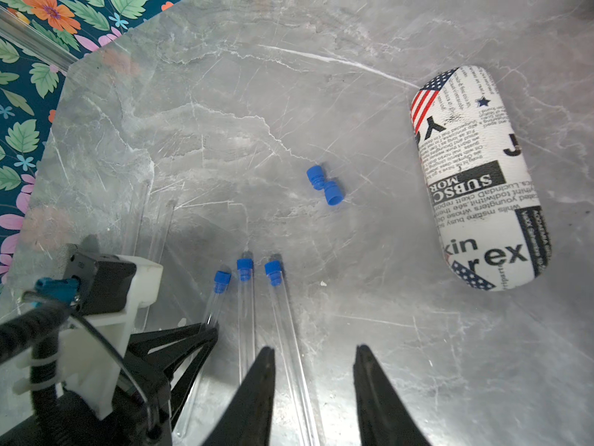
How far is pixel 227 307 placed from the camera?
27.1 cm

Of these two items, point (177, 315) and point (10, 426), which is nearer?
point (177, 315)

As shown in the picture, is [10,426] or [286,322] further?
[10,426]

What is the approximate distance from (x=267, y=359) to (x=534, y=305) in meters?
0.187

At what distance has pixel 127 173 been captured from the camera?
1.350 feet

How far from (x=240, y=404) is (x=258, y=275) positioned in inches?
7.74

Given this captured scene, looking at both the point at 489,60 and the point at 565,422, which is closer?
the point at 565,422

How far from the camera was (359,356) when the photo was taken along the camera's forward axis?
8.8cm

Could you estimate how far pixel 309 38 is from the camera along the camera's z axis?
30.5 centimetres

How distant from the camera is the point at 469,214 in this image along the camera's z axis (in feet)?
0.526

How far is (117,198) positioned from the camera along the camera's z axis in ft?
1.333

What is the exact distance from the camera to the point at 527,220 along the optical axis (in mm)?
144

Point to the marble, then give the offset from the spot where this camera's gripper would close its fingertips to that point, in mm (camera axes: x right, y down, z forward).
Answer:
(402, 347), offset (78, 41, 95)

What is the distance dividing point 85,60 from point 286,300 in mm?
728

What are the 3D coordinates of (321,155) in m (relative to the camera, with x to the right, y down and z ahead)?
(0.027, -0.066, 0.260)

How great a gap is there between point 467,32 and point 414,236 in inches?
7.33

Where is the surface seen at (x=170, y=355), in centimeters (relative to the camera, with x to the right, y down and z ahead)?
(-10.4, 10.1, 21.1)

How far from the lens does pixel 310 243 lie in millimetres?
244
